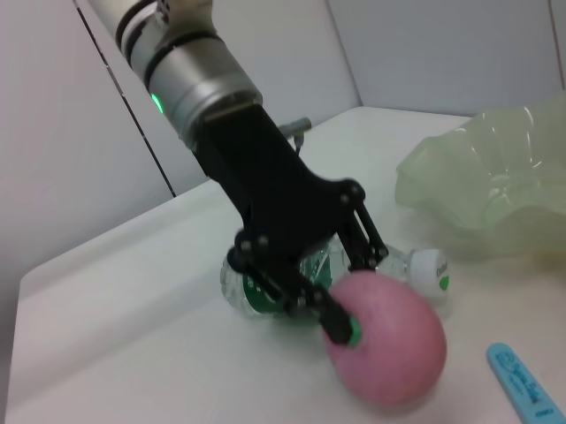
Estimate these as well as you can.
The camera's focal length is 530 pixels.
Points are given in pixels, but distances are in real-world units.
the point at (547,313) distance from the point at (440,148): 0.21 metres
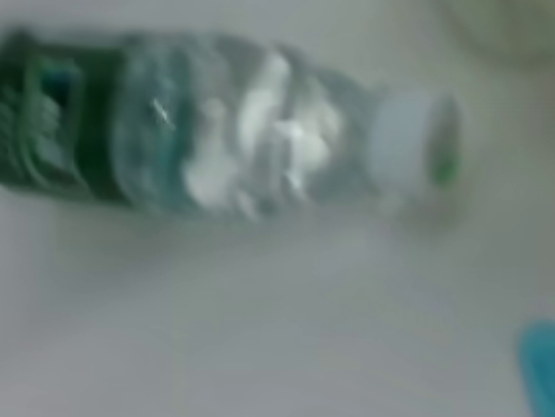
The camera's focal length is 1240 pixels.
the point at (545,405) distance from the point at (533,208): 0.07 metres
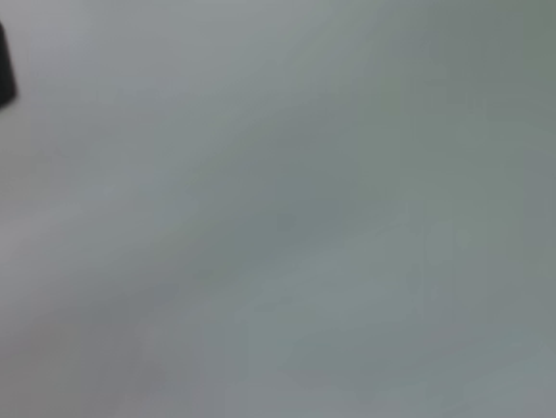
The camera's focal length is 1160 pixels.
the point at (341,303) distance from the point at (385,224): 0.02 metres
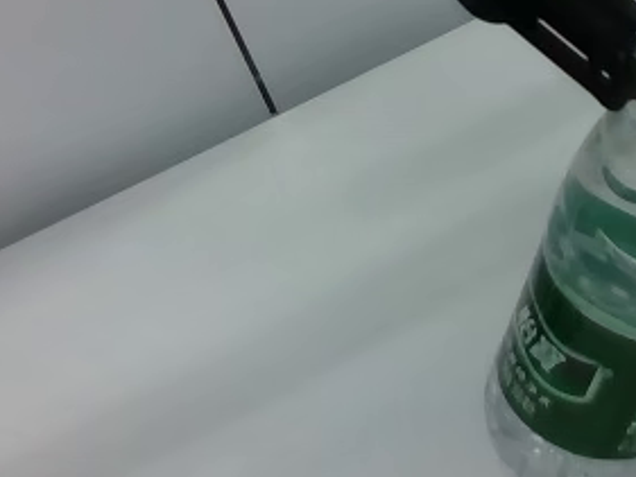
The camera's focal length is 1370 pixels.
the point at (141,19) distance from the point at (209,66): 0.05 metres
